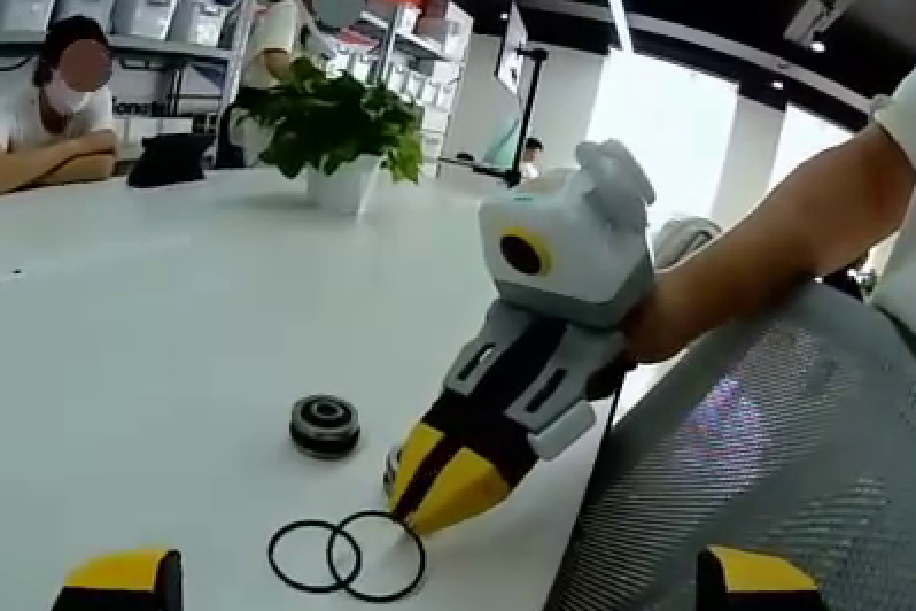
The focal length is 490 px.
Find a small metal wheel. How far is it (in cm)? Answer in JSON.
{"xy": [324, 428], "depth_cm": 26.7}
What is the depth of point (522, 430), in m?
0.21
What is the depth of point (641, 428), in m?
0.34
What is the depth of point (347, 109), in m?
0.81
